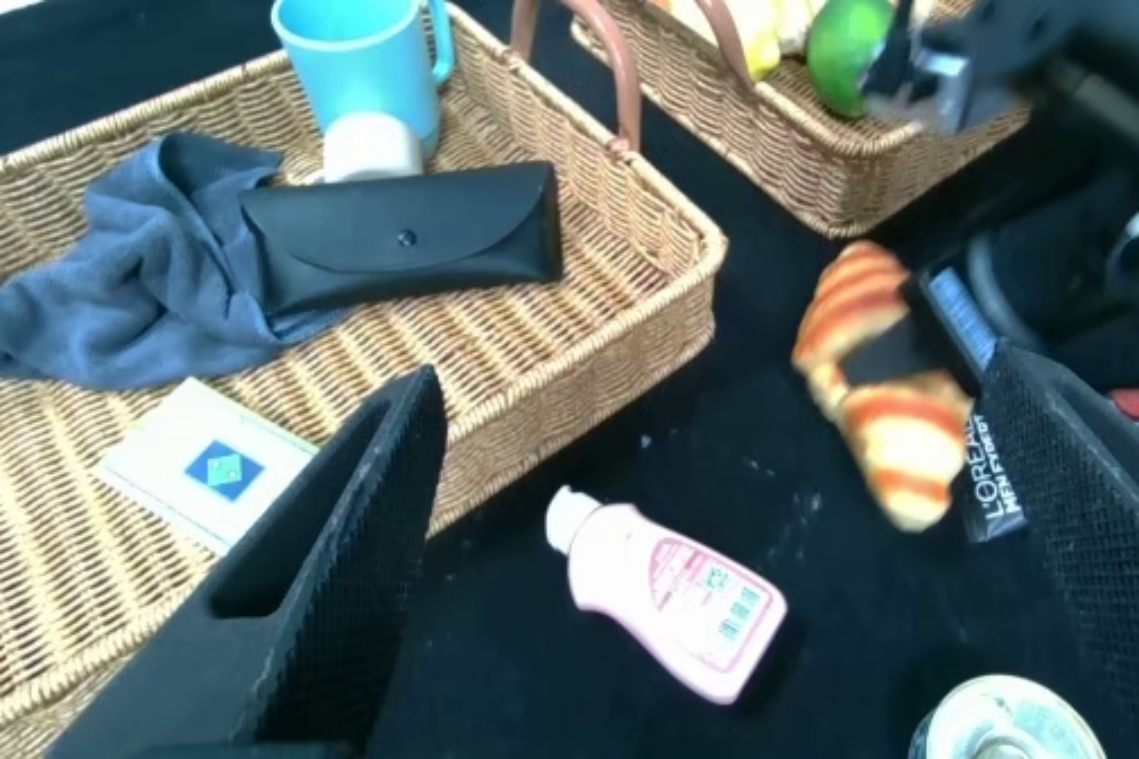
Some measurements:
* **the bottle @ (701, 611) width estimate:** 0.045 m.
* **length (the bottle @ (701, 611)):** 0.109 m.
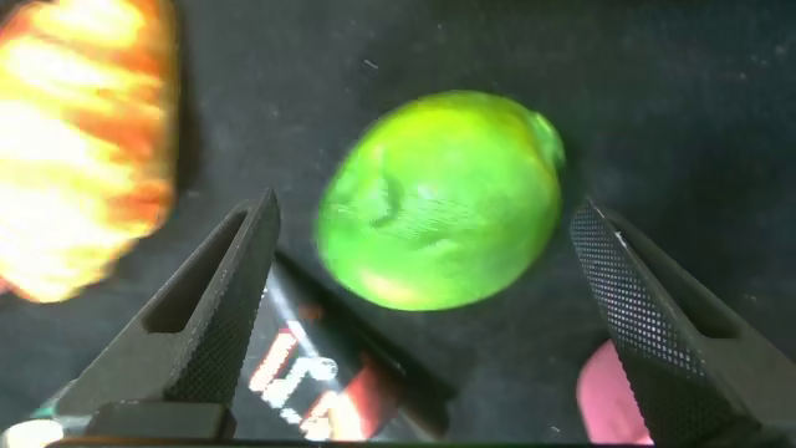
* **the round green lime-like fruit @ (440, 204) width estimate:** 0.060 m.
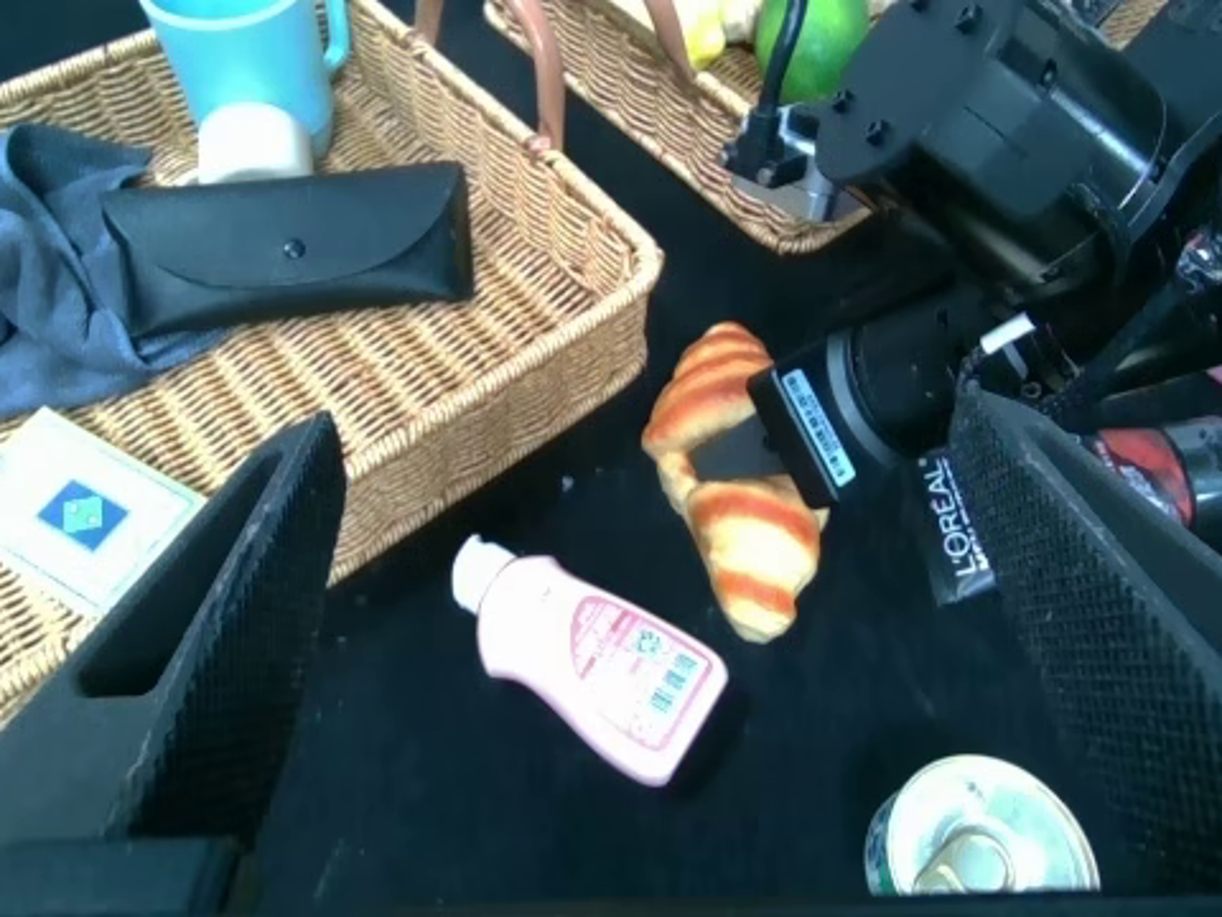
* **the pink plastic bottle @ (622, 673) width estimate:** 0.044 m.
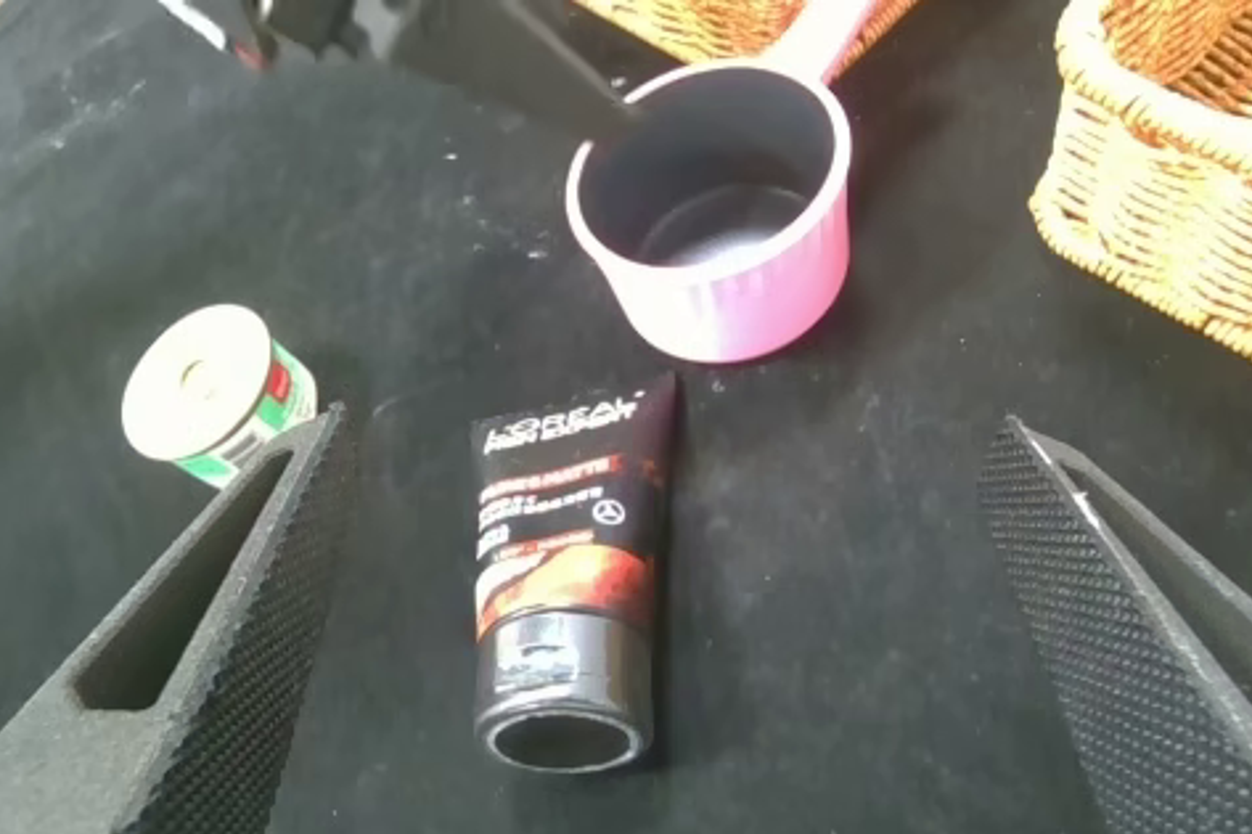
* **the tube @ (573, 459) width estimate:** 0.051 m.
